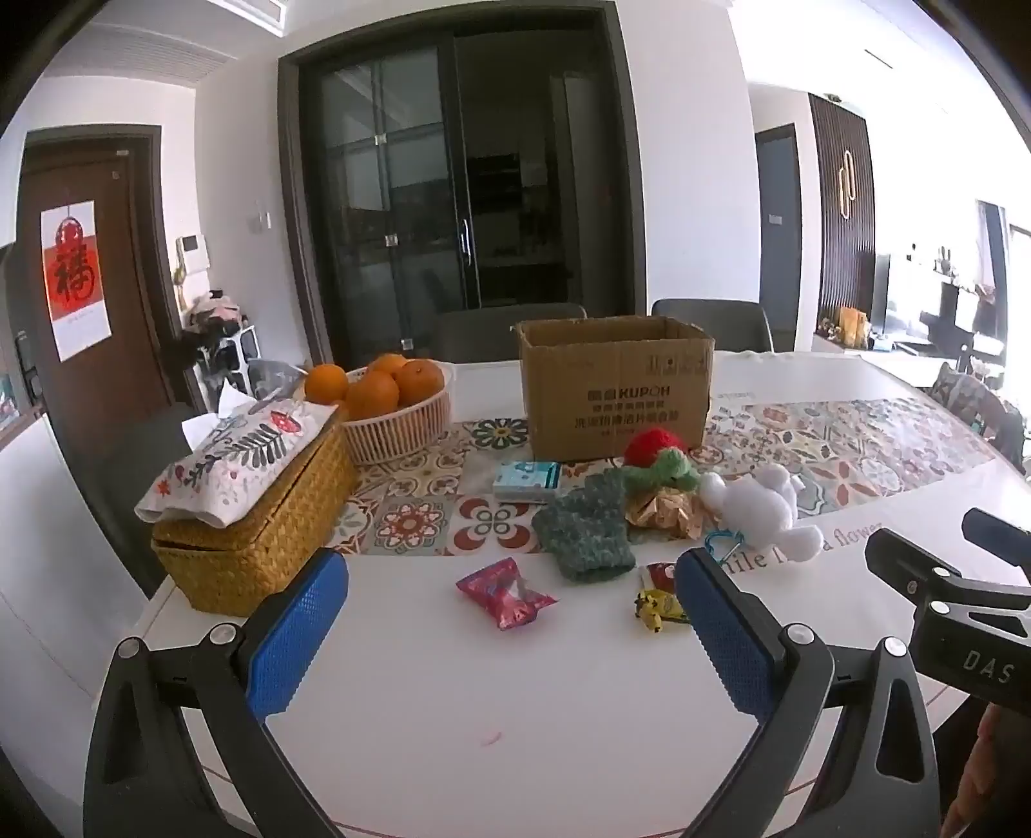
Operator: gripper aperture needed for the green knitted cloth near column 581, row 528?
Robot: Approximately 3 in.
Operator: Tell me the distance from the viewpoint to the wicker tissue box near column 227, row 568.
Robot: Approximately 11 in.
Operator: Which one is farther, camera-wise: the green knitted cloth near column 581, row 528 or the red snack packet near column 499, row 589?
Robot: The green knitted cloth.
